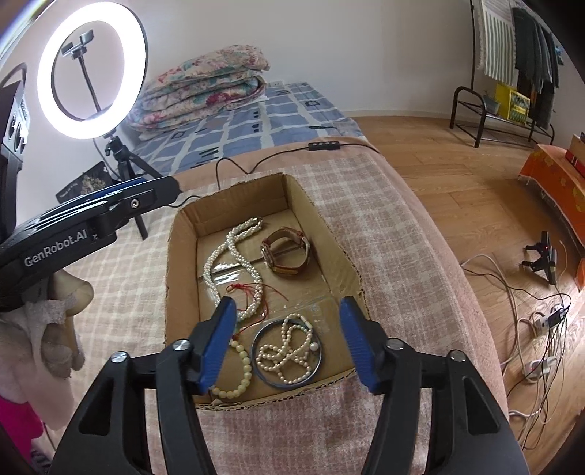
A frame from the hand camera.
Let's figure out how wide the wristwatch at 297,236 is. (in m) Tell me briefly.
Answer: In reality, the wristwatch at 297,236 is 0.06 m wide.
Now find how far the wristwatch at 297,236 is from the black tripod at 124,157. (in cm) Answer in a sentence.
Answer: The distance separating the black tripod at 124,157 and the wristwatch at 297,236 is roughly 35 cm.
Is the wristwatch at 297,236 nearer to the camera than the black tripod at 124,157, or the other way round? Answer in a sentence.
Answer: In the depth comparison of the black tripod at 124,157 and the wristwatch at 297,236, the closer one is the wristwatch.
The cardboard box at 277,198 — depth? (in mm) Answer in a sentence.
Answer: From the lens, the cardboard box at 277,198 is about 327 mm away.
